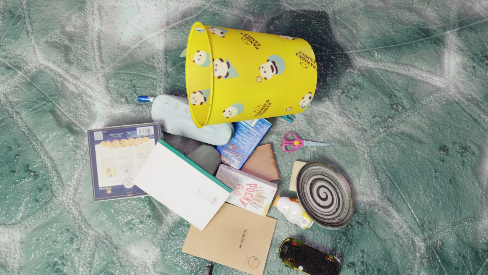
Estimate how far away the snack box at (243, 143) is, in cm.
91.8
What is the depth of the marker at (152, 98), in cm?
97.4
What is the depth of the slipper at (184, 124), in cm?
91.9
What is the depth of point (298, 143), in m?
0.956
